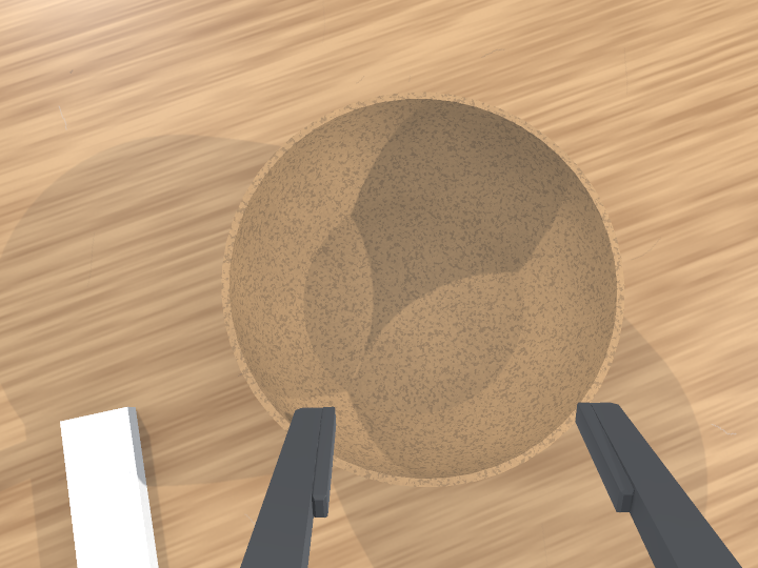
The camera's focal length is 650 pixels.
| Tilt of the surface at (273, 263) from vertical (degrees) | 31 deg |
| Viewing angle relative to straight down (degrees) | 12 deg |
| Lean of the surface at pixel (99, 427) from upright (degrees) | 90 deg |
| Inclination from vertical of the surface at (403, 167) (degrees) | 37 deg |
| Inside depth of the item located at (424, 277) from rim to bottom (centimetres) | 2.9 cm |
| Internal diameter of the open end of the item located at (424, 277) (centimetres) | 8.3 cm |
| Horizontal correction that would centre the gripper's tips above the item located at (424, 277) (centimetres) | 2.9 cm |
